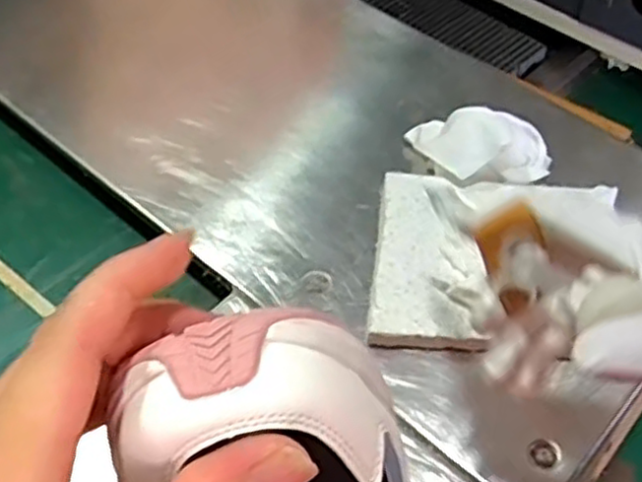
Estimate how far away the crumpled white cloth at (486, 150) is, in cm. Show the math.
Opposite edges: (405, 141), (545, 143)
Physical size ≈ 10.0 cm
Size in pixels = √((545 − 405)² + (143 − 141)²) = 140 px
Focal length ≈ 720 px
Distance from the camera = focal length × physical size ÷ size in pixels = 720 × 10.0 ÷ 140 = 51.4 cm
